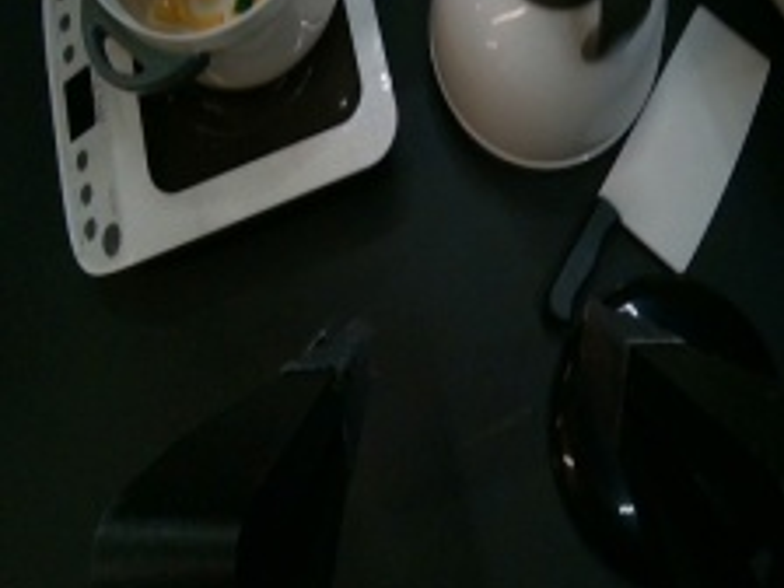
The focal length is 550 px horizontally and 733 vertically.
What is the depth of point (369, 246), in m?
0.294
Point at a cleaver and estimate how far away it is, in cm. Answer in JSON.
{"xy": [666, 159], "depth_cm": 28.9}
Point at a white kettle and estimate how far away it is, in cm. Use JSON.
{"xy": [544, 19], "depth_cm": 24.5}
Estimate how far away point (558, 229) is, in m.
0.290
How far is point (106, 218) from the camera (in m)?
0.275
